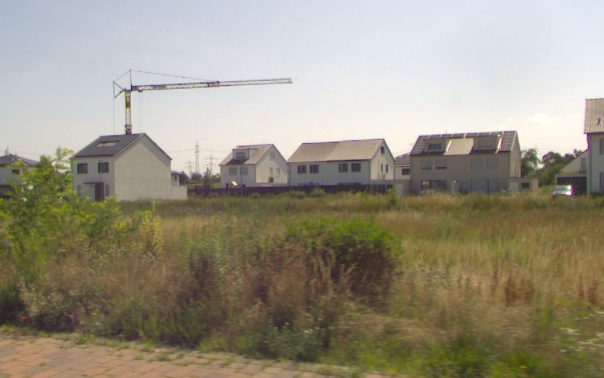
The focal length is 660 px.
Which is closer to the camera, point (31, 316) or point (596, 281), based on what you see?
point (31, 316)

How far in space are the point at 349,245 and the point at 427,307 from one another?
975 millimetres

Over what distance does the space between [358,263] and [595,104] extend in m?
65.5

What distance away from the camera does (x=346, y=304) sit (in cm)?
620

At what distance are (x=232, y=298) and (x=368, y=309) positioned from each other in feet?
4.36

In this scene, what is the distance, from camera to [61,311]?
6.49m

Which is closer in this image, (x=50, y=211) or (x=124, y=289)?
(x=124, y=289)

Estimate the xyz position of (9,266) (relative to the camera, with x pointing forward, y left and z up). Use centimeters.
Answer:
(818, 385, -98)

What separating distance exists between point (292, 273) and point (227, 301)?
2.30 ft

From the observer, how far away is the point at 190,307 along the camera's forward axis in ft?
20.4

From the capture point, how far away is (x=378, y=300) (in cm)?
672

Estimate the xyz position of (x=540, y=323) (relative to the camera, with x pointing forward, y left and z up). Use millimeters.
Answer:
(5866, -1976, -1096)

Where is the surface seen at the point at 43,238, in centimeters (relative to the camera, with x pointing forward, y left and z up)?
(784, 324, -59)

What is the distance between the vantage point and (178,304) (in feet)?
20.4

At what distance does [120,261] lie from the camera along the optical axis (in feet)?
23.6

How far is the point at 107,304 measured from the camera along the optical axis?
22.0ft

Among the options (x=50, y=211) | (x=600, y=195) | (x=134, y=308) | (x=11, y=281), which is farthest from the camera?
(x=600, y=195)

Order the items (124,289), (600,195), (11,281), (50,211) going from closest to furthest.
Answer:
(124,289)
(11,281)
(50,211)
(600,195)

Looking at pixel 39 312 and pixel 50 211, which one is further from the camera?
pixel 50 211

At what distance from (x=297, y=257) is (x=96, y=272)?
2.56 metres

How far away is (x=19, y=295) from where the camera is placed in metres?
6.78

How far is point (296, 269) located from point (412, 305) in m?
1.17

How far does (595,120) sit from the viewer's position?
62.9m
